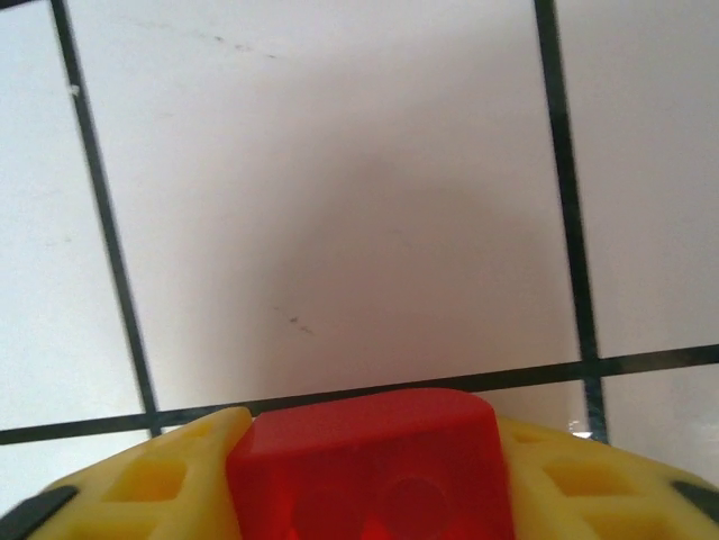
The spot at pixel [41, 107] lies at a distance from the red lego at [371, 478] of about 4.2 inches.
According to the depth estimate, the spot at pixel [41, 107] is 3.9 inches from the camera.
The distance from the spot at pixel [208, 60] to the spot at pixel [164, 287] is 2.0 inches.
